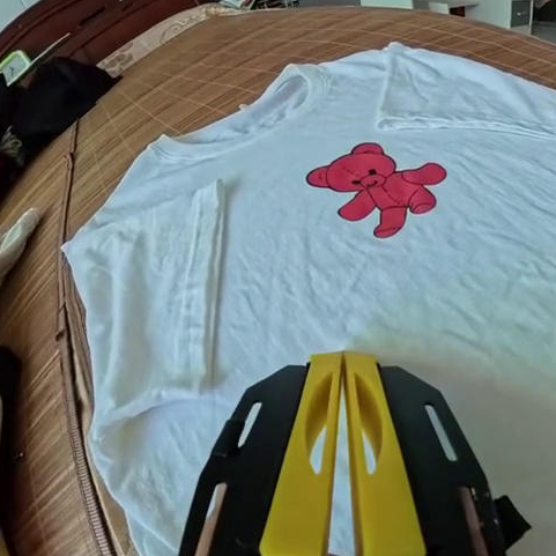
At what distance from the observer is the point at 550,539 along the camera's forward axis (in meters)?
0.08

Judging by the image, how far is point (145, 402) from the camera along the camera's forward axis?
0.22 meters

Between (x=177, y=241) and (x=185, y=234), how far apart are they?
0.01 meters

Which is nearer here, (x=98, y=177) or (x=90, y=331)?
(x=90, y=331)

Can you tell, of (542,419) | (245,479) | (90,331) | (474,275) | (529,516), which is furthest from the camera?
(90,331)

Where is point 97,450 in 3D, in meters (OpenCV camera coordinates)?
(-0.142, 0.117, 0.205)

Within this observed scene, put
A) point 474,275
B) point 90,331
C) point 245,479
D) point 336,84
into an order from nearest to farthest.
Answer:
point 245,479, point 474,275, point 90,331, point 336,84

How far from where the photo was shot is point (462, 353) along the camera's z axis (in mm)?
168

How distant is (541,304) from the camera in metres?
0.16

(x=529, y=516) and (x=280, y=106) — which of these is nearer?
(x=529, y=516)

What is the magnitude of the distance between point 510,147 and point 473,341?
221 millimetres

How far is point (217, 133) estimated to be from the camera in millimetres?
446

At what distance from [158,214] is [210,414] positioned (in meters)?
0.25

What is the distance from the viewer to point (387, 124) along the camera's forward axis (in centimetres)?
33.6

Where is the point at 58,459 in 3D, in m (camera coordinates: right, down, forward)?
(-0.221, 0.153, 0.246)

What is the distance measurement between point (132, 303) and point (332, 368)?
0.814ft

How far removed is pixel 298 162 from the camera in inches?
13.41

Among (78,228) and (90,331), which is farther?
(78,228)

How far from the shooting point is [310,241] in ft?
0.87

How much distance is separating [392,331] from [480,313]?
0.191 ft

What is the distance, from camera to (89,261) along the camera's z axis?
0.36 m

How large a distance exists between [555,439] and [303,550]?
158mm

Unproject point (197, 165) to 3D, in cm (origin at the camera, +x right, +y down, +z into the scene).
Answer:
(-10.3, -14.3, 40.8)
